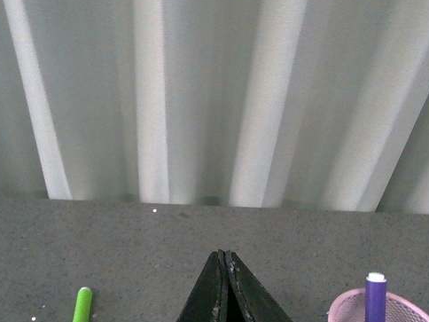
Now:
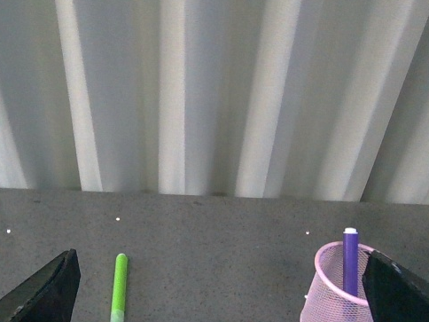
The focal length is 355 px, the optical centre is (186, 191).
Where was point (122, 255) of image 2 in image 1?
[85, 290]
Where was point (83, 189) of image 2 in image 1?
[50, 196]
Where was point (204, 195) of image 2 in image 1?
[192, 204]
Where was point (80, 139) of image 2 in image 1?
[40, 140]
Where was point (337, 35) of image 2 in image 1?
[358, 10]
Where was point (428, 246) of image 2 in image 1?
out of view
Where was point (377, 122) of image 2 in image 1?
[402, 121]
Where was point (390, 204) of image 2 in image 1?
[412, 215]
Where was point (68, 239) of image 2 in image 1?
[23, 265]
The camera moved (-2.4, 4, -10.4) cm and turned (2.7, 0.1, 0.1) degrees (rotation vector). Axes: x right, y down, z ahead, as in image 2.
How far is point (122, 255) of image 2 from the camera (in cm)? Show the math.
Same point in image 1: (85, 290)
Lens distortion: small
With the camera's turn undone = (85, 290) rotated by (-2.7, -0.1, -0.1) degrees = (83, 309)
Disparity in y = 309 - 255 = 54 px
Pixels from centre = 309 - 191 = 118 px
Depth = (focal length · move down - pixels from centre · move ahead) / disparity = (355 · 4 - 118 · (-10.4)) / 54 = (1420 - (-1227.2)) / 54 = 2647.2 / 54 = 49.0 cm
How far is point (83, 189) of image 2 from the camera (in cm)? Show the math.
Same point in image 1: (50, 196)
Lens distortion: small
With the camera's turn undone = (50, 196) rotated by (-2.7, -0.1, -0.1) degrees = (49, 213)
Disparity in x = 49 - 83 = -34 px
Pixels from centre = 49 - 186 = -137 px
Depth = (focal length · move right - pixels from centre · move ahead) / disparity = (355 · (-2.4) - (-137) · (-10.4)) / (-34) = (-852 - 1424.8) / (-34) = -2276.8 / (-34) = 67.0 cm
